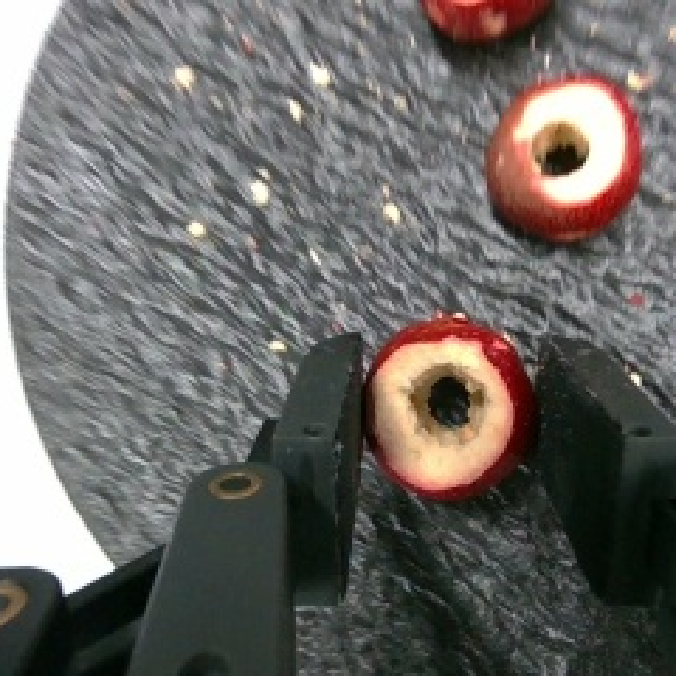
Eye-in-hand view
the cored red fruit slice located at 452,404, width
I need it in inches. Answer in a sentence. To fit around the cored red fruit slice located at 452,404, the fingers should spread 1.0 inches.
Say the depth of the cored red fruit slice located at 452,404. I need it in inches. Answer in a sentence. In camera coordinates, the cored red fruit slice located at 452,404 has a depth of 4.2 inches.
